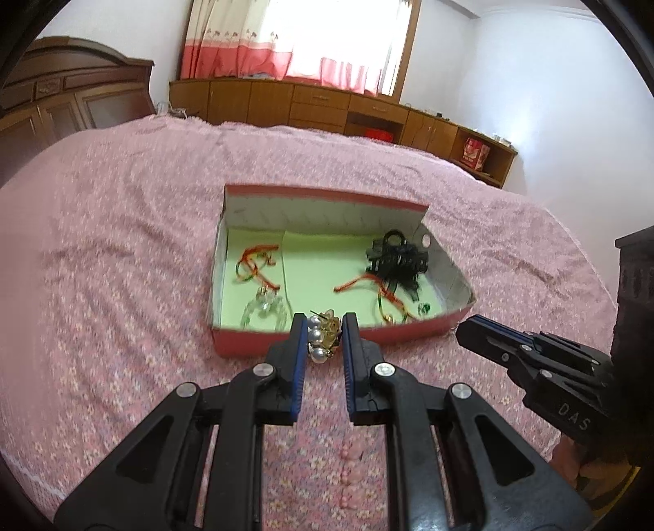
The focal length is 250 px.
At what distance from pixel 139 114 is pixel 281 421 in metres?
1.75

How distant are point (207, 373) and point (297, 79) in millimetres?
2627

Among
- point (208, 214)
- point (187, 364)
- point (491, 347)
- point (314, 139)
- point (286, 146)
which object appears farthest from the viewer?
point (314, 139)

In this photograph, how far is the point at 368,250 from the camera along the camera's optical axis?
1.036ft

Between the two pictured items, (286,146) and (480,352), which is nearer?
(480,352)

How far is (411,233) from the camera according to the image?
1.185 feet

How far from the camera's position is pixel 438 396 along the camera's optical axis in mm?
67

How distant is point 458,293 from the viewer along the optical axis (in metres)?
0.28

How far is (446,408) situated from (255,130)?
125.1 centimetres

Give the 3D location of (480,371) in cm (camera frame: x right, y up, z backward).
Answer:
(17.5, -12.3, -22.0)

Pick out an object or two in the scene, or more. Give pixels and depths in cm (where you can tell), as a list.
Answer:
- glossy pearl-and-gold metal earring (324, 336): 11.4 cm
- box (261, 347)

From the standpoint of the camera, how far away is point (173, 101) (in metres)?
1.60

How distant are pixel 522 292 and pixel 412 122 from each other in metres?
2.31

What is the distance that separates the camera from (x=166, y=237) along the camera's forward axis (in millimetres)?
278

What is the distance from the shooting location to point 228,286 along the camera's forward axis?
0.841 ft

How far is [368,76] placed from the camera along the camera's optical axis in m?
2.08

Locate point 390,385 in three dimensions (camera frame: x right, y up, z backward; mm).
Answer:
(21, -39, -70)

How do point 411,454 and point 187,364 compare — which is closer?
point 411,454
